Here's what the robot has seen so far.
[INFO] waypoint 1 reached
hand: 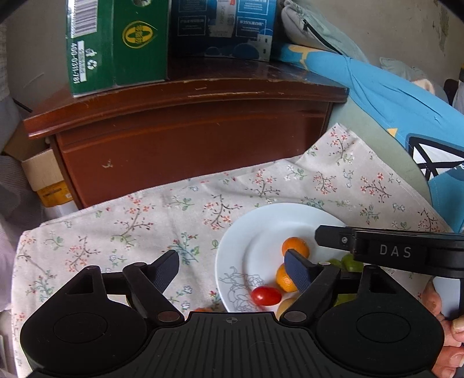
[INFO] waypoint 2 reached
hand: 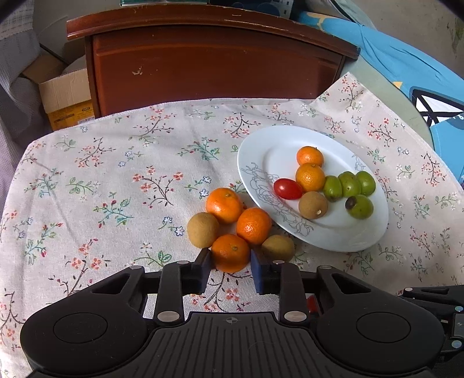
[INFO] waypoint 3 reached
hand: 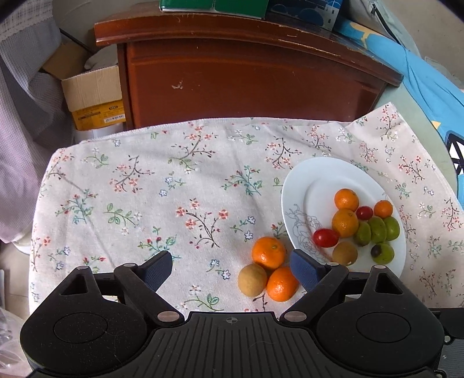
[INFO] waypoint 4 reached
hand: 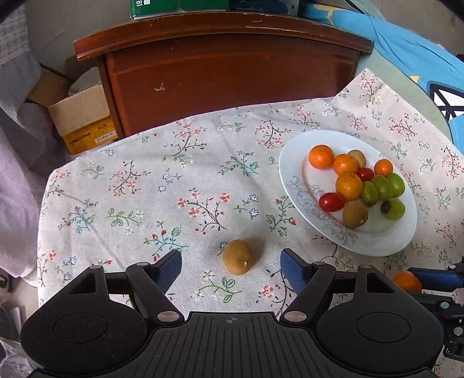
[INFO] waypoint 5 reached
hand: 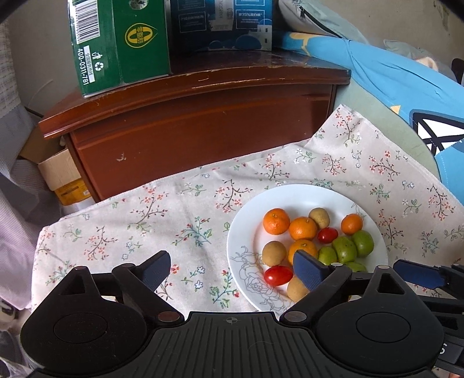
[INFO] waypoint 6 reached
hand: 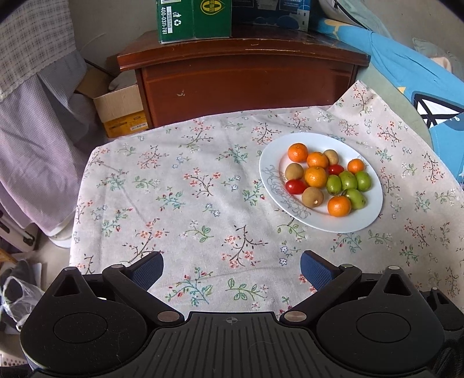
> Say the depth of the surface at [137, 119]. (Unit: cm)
49.4 centimeters
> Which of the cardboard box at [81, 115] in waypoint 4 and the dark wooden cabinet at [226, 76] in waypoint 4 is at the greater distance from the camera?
The cardboard box
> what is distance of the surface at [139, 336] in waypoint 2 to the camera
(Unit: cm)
4.9 centimeters
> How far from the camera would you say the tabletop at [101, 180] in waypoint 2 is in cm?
20.4 centimeters
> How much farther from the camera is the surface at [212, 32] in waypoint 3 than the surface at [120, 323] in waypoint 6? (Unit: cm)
12.6 centimeters
